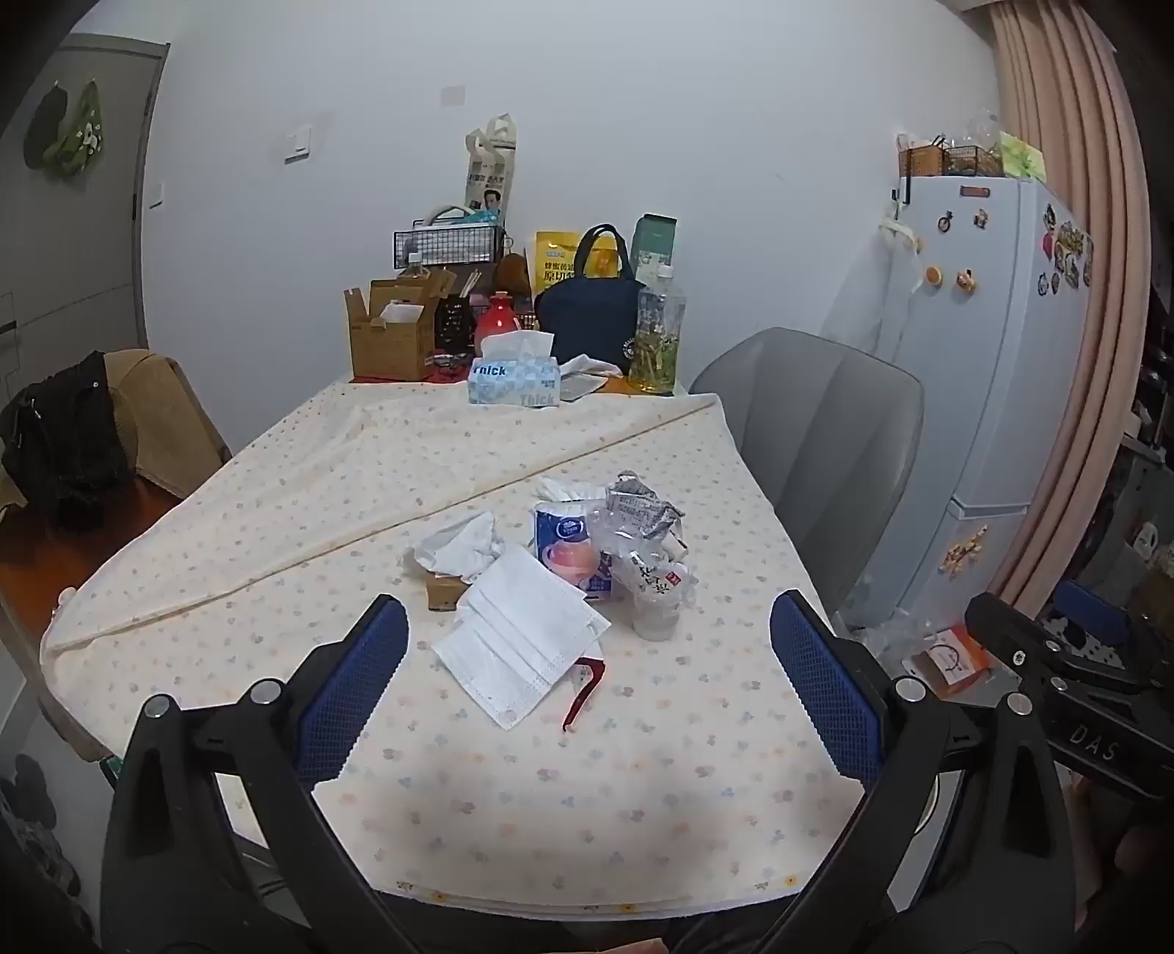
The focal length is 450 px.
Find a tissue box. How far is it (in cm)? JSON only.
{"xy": [514, 378], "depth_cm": 64.3}
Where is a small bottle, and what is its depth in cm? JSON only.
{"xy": [652, 579], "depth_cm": 25.0}
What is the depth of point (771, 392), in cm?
79.9
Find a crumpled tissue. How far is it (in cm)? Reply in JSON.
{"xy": [461, 544], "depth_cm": 32.3}
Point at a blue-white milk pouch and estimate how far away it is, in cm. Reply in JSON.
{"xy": [569, 552], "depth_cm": 32.4}
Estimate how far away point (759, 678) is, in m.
0.27
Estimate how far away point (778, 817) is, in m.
0.18
